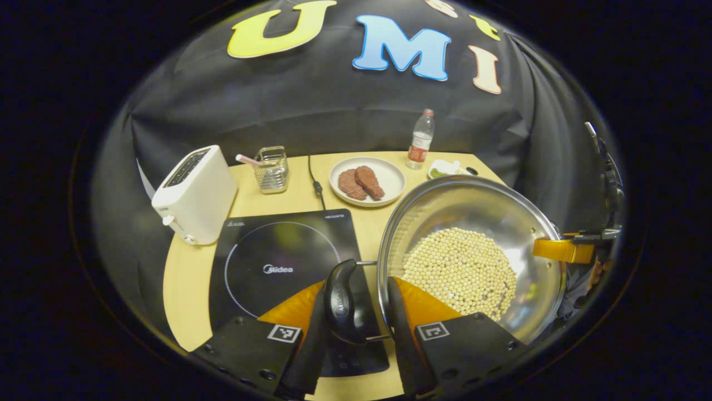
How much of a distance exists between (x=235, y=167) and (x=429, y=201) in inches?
23.11

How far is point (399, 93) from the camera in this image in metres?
0.406

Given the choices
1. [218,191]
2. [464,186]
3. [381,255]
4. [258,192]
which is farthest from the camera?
[258,192]

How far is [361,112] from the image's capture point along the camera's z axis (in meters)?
0.445

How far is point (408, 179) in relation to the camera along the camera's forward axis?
0.454 metres

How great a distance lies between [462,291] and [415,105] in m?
0.537

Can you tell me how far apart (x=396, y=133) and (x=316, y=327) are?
571 mm

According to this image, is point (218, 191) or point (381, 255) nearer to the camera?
point (381, 255)

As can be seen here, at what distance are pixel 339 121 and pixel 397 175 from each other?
0.242m

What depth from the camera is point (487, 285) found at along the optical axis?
0.538 ft

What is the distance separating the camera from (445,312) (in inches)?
2.93

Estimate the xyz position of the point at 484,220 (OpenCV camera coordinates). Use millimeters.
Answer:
(202, 32, 223)

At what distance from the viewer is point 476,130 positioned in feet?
1.703

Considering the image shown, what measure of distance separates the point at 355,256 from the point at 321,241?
0.063 meters

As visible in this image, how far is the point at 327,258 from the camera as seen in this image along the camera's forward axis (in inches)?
10.26

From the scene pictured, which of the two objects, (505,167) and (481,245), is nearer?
(481,245)

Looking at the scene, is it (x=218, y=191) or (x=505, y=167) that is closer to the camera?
(x=218, y=191)

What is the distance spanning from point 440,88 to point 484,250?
1.674 feet

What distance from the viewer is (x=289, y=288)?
0.217 metres

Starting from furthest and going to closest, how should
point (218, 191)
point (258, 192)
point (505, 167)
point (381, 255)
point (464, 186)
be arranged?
point (505, 167) → point (258, 192) → point (218, 191) → point (464, 186) → point (381, 255)

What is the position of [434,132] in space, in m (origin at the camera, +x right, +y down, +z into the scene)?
(0.276, -0.278, 0.529)

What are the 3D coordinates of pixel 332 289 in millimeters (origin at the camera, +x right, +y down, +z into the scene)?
(-16, 71, 114)

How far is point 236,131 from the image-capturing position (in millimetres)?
400
